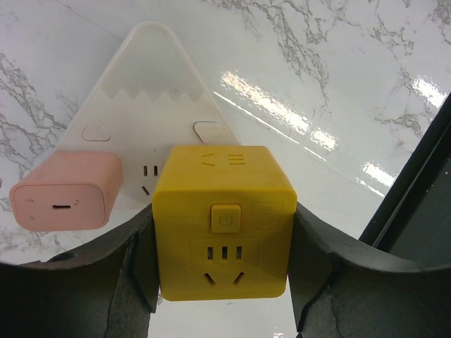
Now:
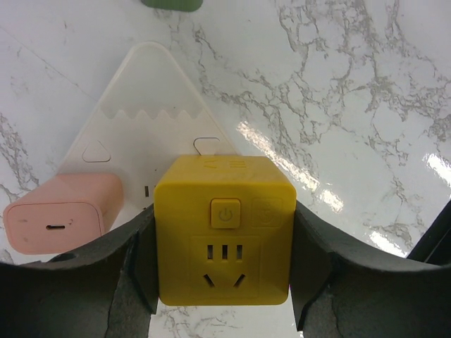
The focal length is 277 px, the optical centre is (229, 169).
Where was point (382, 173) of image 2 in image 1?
[390, 65]
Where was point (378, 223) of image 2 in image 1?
[389, 116]
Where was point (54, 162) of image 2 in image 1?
[65, 95]
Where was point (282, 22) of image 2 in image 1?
out of view
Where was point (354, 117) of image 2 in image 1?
[358, 9]
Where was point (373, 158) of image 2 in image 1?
[380, 51]
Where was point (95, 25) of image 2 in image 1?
out of view
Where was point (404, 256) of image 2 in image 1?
[415, 145]
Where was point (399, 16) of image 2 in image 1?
out of view
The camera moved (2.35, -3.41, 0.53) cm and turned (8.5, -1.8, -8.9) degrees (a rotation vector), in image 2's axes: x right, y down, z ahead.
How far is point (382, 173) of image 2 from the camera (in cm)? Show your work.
In image 1: (390, 65)
Lens distortion: small
Without the rotation = (390, 65) rotated by (-8.5, 1.8, 8.9) degrees = (406, 134)
Disparity in y = 134 − 173 = -39 px
Pixels from centre = 134 − 169 = -35 px
Depth = (focal length × move down − pixels from centre × move ahead) ÷ disparity = (277 × (-3.41) − (-35) × 0.53) ÷ (-39) = (-944.57 − (-18.55)) ÷ (-39) = -926.02 ÷ (-39) = 23.7 cm
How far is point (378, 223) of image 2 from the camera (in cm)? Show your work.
In image 1: (389, 116)
Lens distortion: small
Without the rotation = (389, 116) rotated by (-8.5, 1.8, 8.9) degrees = (402, 183)
Disparity in y = 183 − 223 = -40 px
Pixels from centre = 183 − 169 = 14 px
Depth = (focal length × move down − pixels from centre × move ahead) ÷ disparity = (277 × (-3.41) − 14 × 0.53) ÷ (-40) = (-944.57 − 7.42) ÷ (-40) = -951.99 ÷ (-40) = 23.8 cm
